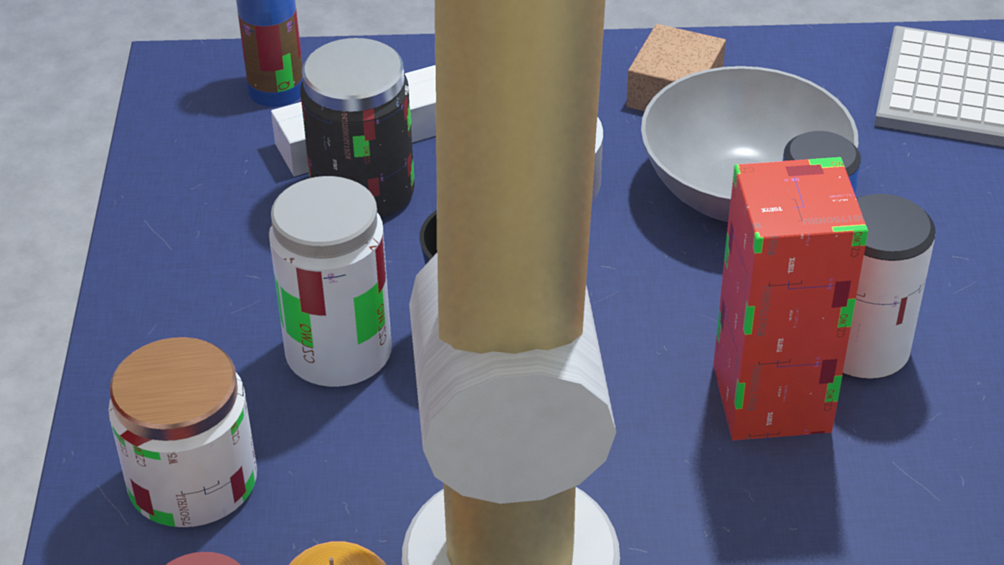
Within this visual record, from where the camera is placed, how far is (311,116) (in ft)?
4.280

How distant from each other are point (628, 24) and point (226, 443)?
2.130 m

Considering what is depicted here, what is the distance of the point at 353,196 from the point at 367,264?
0.156 ft

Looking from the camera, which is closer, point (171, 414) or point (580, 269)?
point (580, 269)

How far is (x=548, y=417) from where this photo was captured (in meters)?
0.926

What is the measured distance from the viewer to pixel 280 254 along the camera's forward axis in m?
1.164

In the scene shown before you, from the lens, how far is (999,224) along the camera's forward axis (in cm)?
135.7

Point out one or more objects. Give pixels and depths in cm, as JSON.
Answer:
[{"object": "jar", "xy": [359, 119], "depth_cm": 129.1}]

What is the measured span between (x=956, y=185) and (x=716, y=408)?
316mm

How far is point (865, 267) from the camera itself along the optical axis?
1166 mm

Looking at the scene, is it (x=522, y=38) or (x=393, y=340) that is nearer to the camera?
(x=522, y=38)

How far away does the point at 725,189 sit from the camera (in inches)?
54.45

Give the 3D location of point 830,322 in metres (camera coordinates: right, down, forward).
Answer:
(0.210, 0.025, 1.127)

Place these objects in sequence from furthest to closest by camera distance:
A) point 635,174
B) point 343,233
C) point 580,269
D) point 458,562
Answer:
point 635,174 > point 343,233 > point 458,562 > point 580,269

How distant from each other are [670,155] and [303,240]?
0.365 m

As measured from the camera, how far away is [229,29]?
3129 mm

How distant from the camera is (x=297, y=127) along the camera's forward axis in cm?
139.5

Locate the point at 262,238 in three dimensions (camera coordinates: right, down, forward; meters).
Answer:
(-0.184, -0.034, 1.353)
